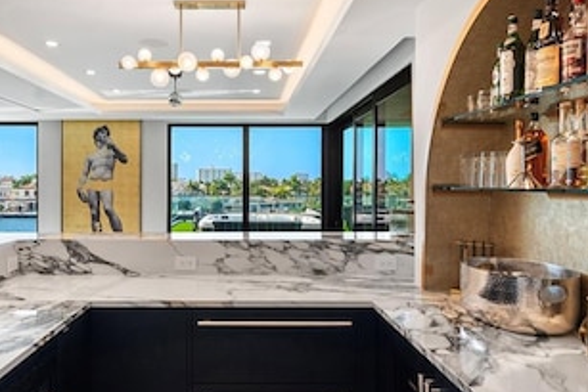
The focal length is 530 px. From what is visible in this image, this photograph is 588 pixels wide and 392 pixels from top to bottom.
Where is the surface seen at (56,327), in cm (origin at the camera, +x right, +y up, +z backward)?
(-88, -49, -186)

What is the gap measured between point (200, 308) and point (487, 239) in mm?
1343

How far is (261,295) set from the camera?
243cm

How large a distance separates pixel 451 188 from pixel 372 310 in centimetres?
64

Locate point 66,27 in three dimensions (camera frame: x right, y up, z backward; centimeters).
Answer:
(-165, 122, -359)

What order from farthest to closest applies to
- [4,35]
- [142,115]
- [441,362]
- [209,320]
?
[142,115] → [4,35] → [209,320] → [441,362]

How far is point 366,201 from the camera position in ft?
19.7

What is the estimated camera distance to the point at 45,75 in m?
5.00

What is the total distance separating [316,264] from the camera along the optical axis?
2.94 m

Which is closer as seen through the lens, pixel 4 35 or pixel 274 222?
pixel 4 35

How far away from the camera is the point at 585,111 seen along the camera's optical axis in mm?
1889

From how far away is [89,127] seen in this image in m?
7.60

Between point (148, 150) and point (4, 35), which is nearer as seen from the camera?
point (4, 35)

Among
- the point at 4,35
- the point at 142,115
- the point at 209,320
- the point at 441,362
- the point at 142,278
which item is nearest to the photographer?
the point at 441,362

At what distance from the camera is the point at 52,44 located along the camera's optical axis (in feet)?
13.2

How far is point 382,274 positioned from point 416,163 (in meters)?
0.68

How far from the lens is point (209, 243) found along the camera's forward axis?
114 inches

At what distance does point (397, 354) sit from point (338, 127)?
21.1 feet

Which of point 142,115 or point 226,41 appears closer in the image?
point 226,41

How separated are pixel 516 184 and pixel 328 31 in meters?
1.73

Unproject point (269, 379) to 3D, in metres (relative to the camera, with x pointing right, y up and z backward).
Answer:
(-0.12, -0.81, -2.35)

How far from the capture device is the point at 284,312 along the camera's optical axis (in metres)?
2.35

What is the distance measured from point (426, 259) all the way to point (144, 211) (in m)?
6.09
